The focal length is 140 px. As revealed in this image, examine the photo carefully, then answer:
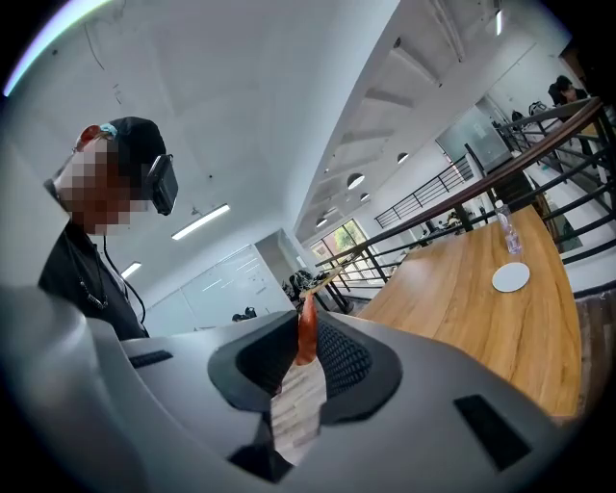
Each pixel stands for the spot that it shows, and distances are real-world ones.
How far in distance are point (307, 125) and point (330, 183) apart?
4.036 m

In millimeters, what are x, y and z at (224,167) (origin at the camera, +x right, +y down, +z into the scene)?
(-1622, -1462, 2411)

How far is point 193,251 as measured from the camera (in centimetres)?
297.1

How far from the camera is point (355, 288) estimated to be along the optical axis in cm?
281.7

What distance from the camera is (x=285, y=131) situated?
181.8 cm

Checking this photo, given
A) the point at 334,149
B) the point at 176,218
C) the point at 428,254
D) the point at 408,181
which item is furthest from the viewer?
the point at 408,181

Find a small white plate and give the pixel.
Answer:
(511,276)

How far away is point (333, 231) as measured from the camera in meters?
6.957

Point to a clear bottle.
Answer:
(507, 235)

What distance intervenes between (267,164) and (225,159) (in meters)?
0.927

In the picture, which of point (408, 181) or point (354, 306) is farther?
point (408, 181)

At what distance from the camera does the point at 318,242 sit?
6.703 metres

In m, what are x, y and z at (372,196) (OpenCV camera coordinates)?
(3.514, -2.500, 7.403)

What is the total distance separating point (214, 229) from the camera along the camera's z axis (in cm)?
319.1

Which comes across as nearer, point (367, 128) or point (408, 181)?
point (367, 128)

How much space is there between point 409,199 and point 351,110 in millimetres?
6163

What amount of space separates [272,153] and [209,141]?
1159mm

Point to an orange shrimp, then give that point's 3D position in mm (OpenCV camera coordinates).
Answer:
(305, 334), at (-2, 70, 100)

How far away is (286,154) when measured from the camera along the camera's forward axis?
215.5 cm

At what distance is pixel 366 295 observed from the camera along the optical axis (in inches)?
91.63
